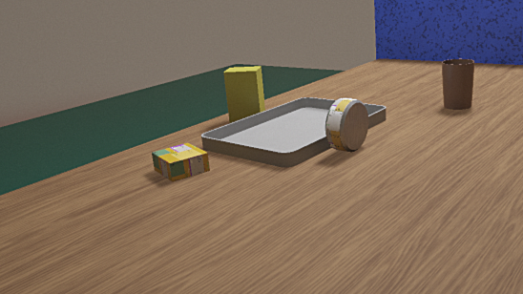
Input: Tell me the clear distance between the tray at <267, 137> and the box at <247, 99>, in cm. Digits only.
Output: 0.8
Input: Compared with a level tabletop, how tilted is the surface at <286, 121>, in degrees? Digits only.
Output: 0
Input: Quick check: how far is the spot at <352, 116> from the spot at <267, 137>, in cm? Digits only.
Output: 19.0
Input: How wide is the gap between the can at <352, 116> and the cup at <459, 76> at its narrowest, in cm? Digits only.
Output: 25.1
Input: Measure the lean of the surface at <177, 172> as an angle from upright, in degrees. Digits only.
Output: 0
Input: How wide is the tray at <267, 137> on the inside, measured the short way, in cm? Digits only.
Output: 20.4
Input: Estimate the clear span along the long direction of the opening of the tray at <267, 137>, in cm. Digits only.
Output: 29.8
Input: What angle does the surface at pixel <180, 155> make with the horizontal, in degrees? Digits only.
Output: 2
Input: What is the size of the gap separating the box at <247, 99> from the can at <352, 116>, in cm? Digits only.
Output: 23.0
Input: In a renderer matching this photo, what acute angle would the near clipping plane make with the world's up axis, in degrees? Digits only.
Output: 18
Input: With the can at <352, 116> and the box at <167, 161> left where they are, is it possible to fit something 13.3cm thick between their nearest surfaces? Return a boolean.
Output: true
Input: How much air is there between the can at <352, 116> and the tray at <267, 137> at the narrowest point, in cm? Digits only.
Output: 1.2
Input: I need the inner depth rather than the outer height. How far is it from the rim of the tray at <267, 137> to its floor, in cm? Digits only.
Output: 2.2
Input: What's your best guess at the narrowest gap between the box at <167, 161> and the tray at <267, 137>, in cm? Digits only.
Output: 4.7
